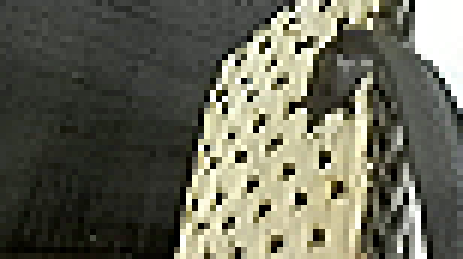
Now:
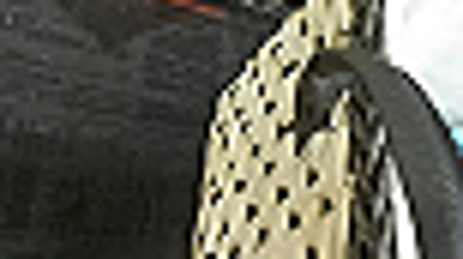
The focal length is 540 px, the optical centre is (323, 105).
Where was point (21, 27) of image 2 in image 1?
out of view
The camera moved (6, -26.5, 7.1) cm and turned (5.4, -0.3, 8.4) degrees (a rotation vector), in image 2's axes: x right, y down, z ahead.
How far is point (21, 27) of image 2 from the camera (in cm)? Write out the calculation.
Match in image 1: out of view, so can't triangulate
Estimated depth ~ 77.9 cm
